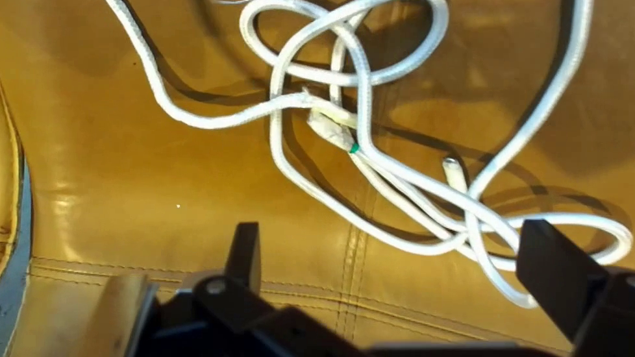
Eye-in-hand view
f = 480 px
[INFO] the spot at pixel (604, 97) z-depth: 23.3 cm
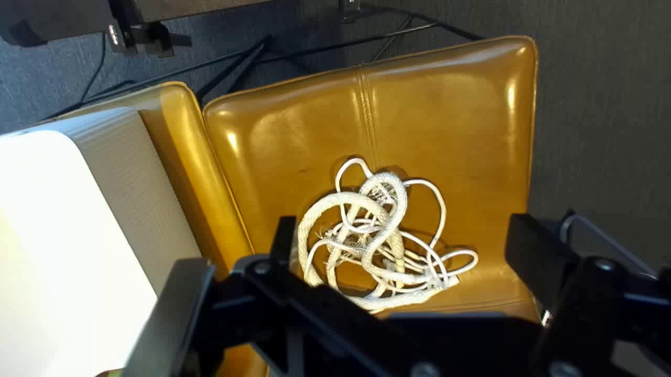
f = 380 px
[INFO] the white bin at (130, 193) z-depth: 48.2 cm
